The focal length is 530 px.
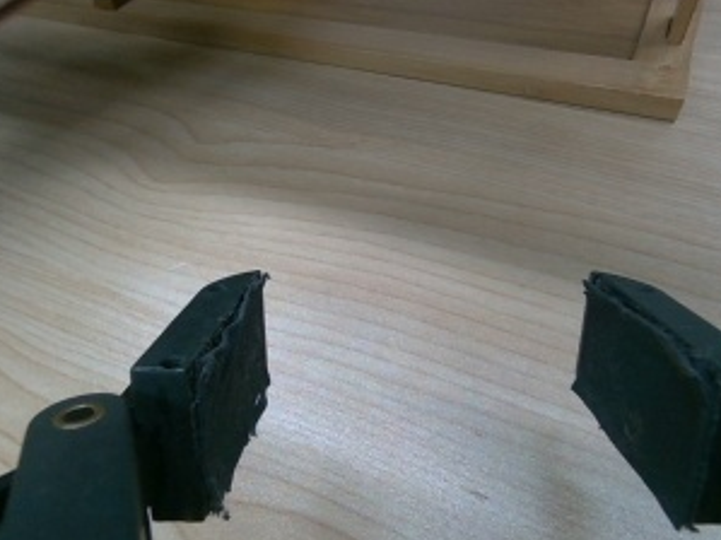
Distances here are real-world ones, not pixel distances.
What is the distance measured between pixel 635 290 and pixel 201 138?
0.181 metres

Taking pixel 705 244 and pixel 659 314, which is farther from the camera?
pixel 705 244

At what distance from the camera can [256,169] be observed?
0.654 feet

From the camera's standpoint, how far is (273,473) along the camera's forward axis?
12.9cm

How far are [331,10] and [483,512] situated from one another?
0.233 meters

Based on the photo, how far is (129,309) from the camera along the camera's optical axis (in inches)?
6.62

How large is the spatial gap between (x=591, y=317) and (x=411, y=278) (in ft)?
0.240

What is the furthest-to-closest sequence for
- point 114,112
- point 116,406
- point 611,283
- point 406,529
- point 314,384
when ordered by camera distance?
point 114,112, point 314,384, point 406,529, point 611,283, point 116,406

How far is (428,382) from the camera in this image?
138 mm

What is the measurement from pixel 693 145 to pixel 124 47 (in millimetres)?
265

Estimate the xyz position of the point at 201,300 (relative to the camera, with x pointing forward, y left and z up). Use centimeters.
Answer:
(8.6, 2.6, -0.5)

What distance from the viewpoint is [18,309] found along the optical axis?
17.5 centimetres

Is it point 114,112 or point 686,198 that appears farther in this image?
point 114,112

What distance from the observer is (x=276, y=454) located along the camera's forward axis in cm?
13.2

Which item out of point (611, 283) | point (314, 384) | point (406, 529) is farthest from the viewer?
point (314, 384)

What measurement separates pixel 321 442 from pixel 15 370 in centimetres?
9.9

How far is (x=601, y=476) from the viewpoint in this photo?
118 millimetres

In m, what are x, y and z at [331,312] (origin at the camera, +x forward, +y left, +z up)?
(0.156, 0.008, -0.013)

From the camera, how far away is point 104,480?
0.055 m

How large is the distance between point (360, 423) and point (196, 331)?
70mm

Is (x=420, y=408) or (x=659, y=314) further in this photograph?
(x=420, y=408)

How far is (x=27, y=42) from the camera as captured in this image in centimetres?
29.2

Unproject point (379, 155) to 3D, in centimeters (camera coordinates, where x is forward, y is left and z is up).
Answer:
(19.4, -0.7, 4.2)
